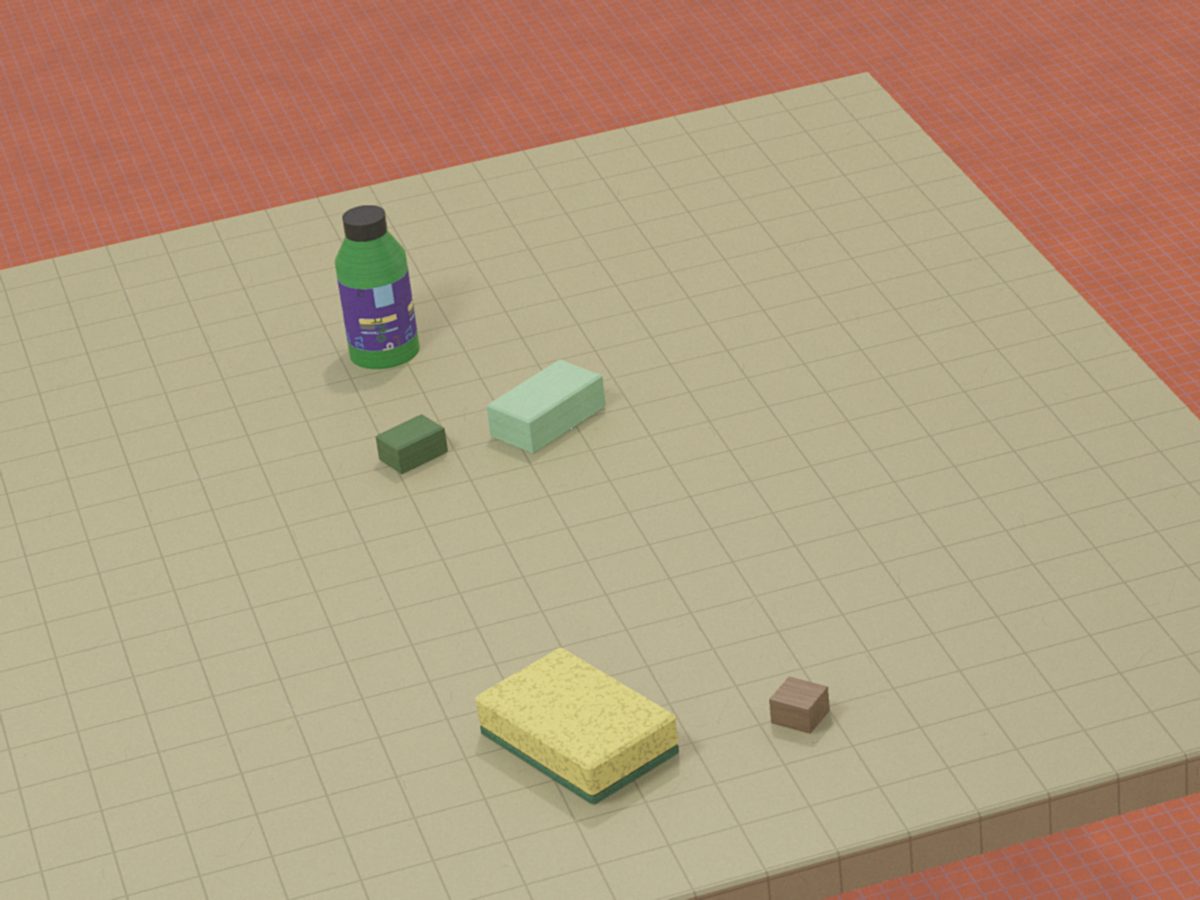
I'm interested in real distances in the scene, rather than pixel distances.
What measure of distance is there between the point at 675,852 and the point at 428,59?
2.646 m

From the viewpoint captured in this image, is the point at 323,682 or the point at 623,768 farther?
the point at 323,682

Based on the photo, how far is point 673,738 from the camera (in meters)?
1.857

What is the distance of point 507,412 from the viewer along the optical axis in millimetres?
2158

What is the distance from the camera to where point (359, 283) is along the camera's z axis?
7.349 ft

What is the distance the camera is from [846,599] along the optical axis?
1.981 m

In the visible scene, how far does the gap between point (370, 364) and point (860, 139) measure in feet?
1.514

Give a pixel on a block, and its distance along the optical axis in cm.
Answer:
(411,443), 214.8 cm

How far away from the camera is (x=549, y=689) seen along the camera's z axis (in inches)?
74.22

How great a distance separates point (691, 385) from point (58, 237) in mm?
1924

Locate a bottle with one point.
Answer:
[375, 292]

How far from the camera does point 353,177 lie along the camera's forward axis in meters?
4.044

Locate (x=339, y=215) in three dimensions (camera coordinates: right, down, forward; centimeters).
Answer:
(-19.8, -17.8, 248.1)

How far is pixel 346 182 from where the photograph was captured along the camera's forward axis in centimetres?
403.4

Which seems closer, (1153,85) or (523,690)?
(523,690)

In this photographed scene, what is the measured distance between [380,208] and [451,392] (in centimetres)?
13.6

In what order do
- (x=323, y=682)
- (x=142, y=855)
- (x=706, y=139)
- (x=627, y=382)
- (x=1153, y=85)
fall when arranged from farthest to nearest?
(x=1153, y=85) > (x=706, y=139) > (x=627, y=382) > (x=323, y=682) > (x=142, y=855)

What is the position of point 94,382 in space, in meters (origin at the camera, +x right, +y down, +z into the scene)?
(-0.356, -0.048, 2.300)

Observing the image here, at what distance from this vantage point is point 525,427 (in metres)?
2.150
